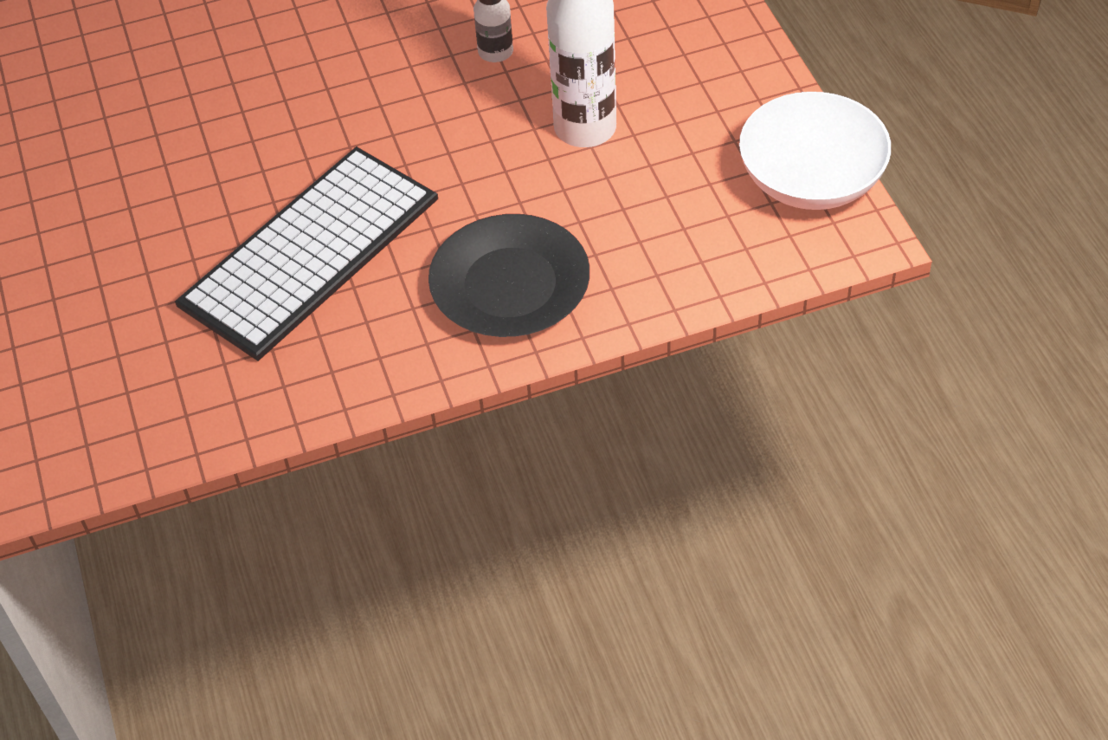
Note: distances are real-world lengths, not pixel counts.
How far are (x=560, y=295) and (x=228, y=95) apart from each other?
1.773 feet

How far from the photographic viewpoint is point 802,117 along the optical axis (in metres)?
2.107

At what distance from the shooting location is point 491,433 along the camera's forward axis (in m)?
2.768

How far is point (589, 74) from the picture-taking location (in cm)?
204.0

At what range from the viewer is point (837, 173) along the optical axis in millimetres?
2081

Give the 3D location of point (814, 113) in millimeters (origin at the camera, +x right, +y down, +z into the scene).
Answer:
(309, -303, 2106)

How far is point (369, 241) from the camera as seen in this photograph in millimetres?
2033

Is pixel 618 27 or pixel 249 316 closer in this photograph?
pixel 249 316

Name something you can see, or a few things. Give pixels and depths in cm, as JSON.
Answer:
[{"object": "bowl", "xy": [814, 149], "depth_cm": 210.6}]

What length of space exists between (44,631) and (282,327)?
50.0 centimetres

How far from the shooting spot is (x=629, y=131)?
2.145 meters

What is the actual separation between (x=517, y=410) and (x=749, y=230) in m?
0.835

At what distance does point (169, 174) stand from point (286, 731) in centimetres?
81.5

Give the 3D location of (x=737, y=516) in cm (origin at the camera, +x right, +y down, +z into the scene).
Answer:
(27.3, 21.8, 265.5)

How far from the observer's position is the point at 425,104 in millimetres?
2190

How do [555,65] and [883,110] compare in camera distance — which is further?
[883,110]

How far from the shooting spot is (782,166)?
6.863ft
